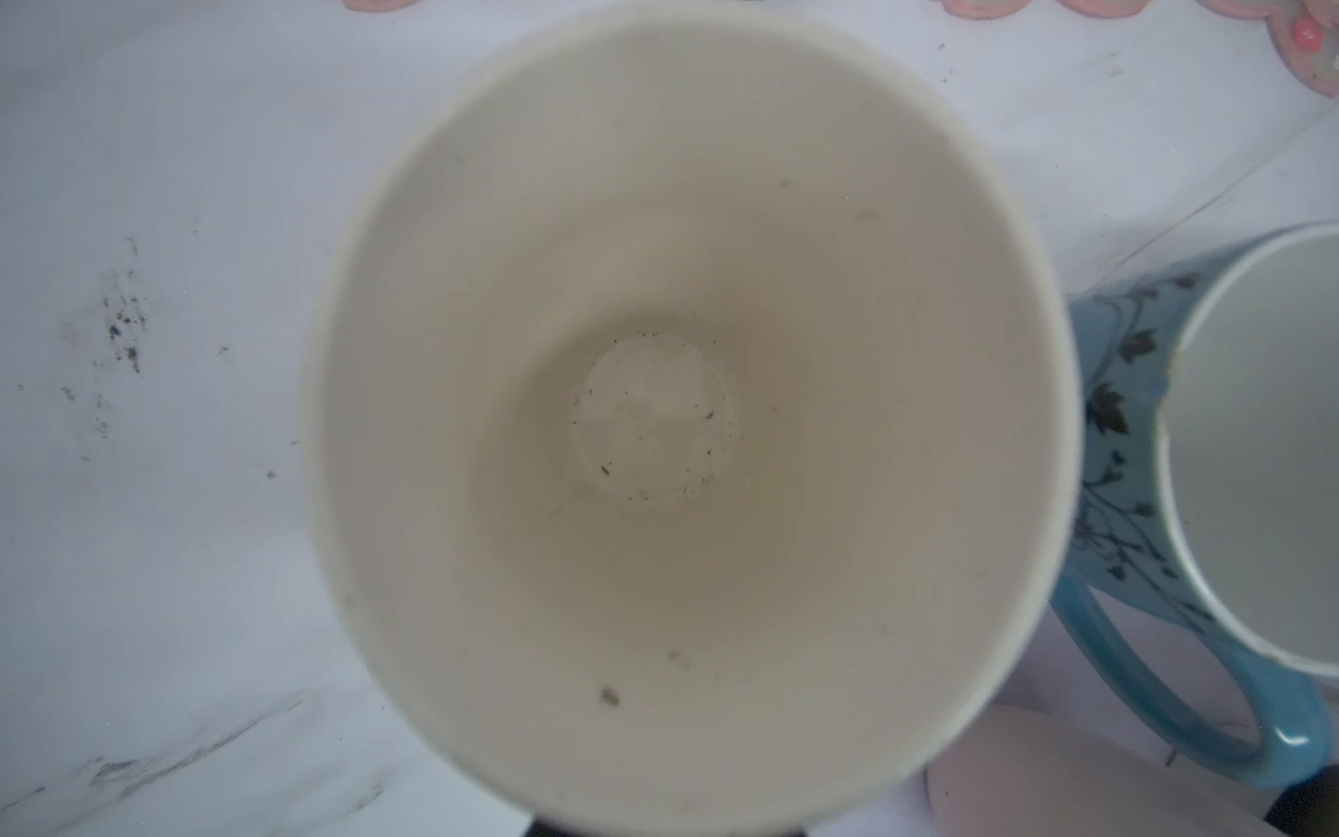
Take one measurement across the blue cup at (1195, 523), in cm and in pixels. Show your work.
Actual size ≈ 12.0 cm
Edges: (1195, 258), (1195, 760)
Size in pixels = 760 − 258 = 502 px
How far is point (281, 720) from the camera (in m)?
0.175
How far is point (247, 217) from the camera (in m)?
0.181
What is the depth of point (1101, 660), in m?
0.146
